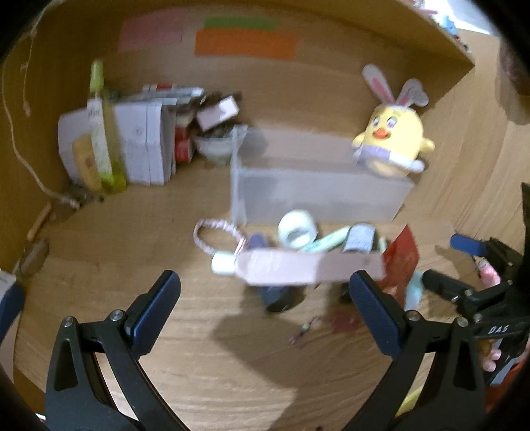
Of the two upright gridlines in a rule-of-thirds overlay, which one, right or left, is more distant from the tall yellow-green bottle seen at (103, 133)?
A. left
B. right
B
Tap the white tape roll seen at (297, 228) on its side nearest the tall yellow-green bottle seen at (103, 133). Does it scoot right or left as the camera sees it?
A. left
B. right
B
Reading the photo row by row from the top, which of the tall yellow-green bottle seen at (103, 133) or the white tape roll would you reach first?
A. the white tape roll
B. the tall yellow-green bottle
B
